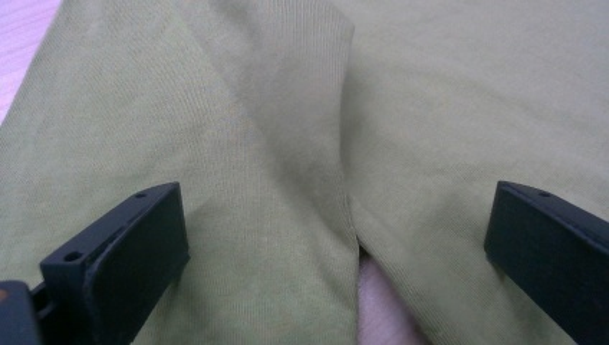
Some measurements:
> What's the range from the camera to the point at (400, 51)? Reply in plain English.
The depth is 5.3 inches.
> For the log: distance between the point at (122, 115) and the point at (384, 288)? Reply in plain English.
I get 4.5 inches.
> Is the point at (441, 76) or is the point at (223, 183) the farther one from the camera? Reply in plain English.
the point at (441, 76)
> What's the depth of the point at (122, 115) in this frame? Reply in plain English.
Somewhere near 4.8 inches.
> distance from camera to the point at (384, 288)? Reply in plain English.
Approximately 3.6 inches.
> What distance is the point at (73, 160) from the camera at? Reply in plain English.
Looks like 4.4 inches.
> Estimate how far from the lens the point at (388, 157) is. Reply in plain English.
Somewhere near 4.5 inches.
